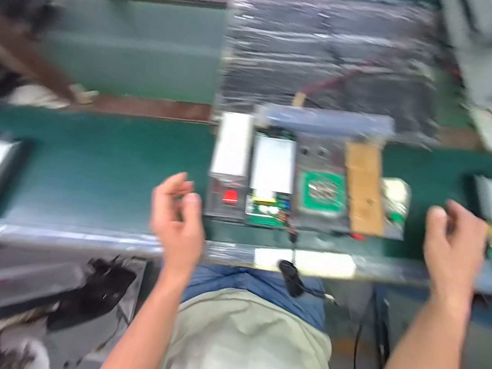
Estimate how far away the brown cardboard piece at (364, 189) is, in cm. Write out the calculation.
Opposite edges: (363, 142), (366, 235)
True size ~ 16.1 cm
Size in pixels = sqrt((366 - 363)**2 + (235 - 142)**2) = 93 px
Focal length ~ 210 px
Depth = focal length * true size / size in pixels = 210 * 16.1 / 93 = 36.4 cm
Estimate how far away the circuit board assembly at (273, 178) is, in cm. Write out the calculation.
Opposite edges: (278, 128), (265, 226)
True size ~ 16.4 cm
Size in pixels = sqrt((278 - 265)**2 + (226 - 128)**2) = 99 px
Depth = focal length * true size / size in pixels = 210 * 16.4 / 99 = 34.8 cm
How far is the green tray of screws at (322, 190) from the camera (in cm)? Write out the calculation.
Opposite edges: (299, 192), (346, 192)
True size ~ 8.0 cm
Size in pixels = 346 - 299 = 47 px
Depth = focal length * true size / size in pixels = 210 * 8.0 / 47 = 35.7 cm
